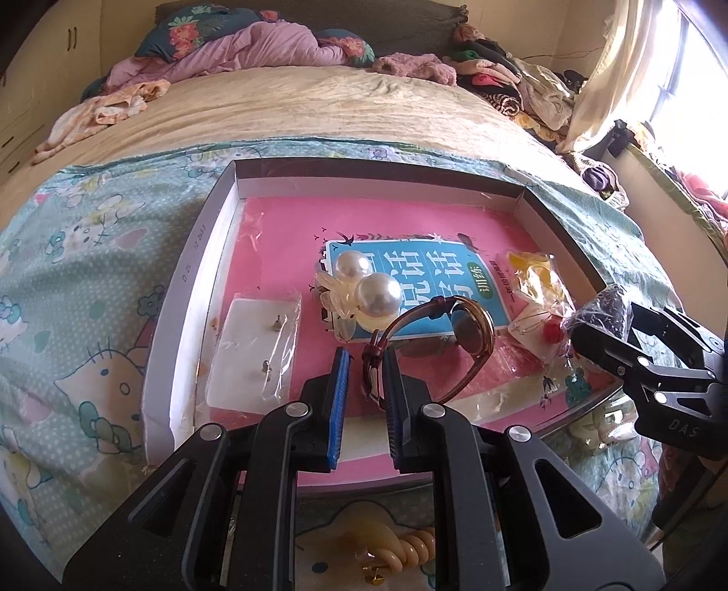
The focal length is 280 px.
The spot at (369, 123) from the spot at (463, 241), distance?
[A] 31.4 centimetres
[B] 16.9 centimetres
[A]
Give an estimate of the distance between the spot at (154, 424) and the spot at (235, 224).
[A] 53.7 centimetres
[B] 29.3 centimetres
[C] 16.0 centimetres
[C]
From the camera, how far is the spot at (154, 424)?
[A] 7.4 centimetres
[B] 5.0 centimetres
[A]
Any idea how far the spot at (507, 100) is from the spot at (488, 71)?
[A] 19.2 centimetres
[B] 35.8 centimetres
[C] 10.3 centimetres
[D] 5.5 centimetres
[A]
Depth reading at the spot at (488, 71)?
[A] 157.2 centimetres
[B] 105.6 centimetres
[B]
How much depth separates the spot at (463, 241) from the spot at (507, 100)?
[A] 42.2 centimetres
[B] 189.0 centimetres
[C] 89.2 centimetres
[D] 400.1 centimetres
[C]
